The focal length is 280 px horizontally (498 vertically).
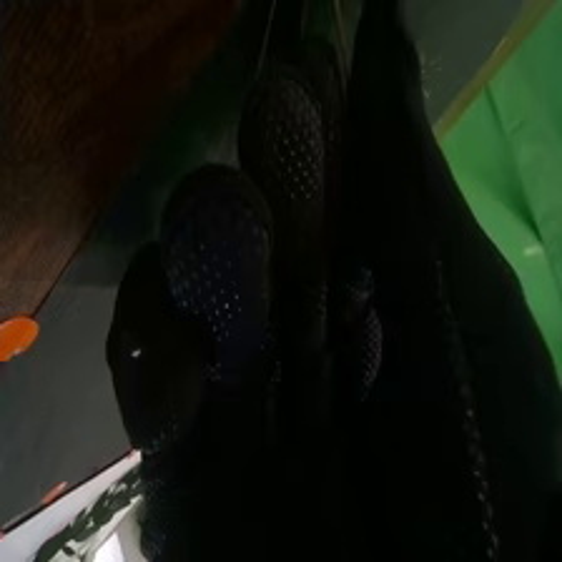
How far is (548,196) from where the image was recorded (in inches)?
40.41

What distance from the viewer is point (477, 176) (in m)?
1.095

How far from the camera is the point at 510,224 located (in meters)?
1.072

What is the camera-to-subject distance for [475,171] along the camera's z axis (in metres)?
1.096

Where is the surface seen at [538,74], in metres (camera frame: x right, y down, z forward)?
(0.899, -0.408, 0.995)

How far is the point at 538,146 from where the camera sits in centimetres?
102.7

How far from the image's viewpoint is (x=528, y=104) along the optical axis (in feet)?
3.356

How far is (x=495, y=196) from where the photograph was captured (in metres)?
1.084

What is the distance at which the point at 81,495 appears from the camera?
0.729 feet

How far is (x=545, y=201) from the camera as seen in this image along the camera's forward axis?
1.030 m
